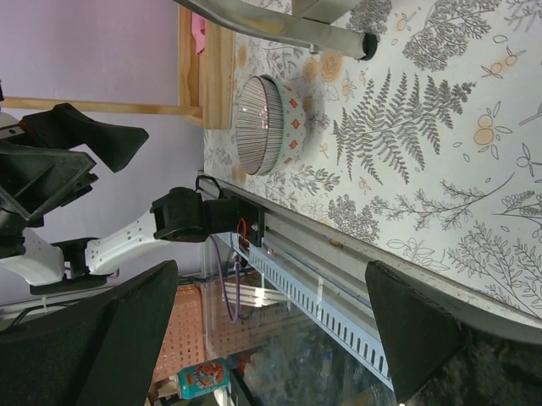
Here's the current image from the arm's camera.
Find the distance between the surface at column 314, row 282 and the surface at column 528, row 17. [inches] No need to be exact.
Roughly 13 in.
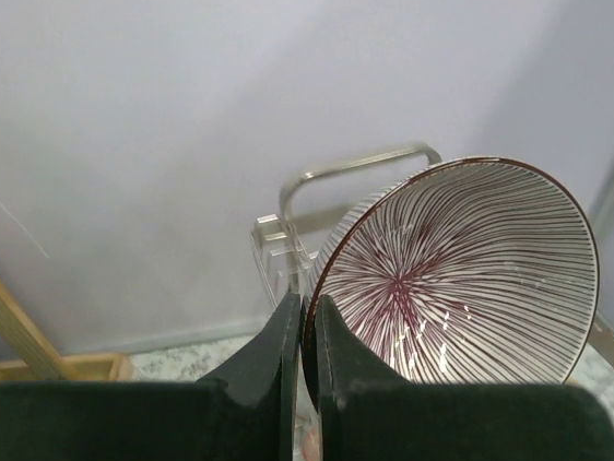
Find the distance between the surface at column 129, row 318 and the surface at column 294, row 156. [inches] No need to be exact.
Roughly 17 in.
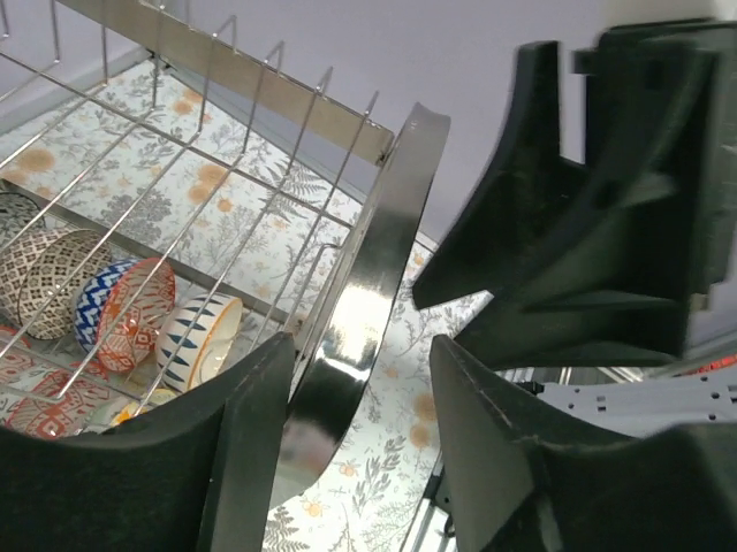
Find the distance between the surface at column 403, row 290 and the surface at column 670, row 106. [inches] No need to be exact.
Roughly 23 in.
